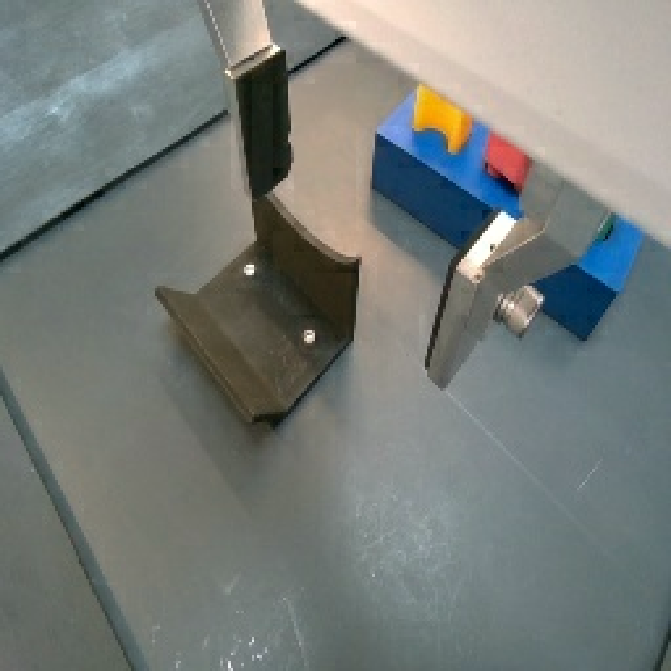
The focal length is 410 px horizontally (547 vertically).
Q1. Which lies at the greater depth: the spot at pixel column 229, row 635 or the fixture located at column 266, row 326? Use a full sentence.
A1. The fixture located at column 266, row 326 is the more distant one.

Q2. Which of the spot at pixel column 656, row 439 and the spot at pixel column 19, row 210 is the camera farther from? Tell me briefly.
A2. It's the spot at pixel column 19, row 210.

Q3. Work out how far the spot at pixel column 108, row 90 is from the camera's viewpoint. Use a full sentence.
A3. The spot at pixel column 108, row 90 sits about 415 millimetres away.

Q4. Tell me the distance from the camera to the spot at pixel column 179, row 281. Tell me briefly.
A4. Roughly 370 millimetres.

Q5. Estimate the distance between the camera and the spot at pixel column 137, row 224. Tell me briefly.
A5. It's roughly 401 millimetres from the lens.

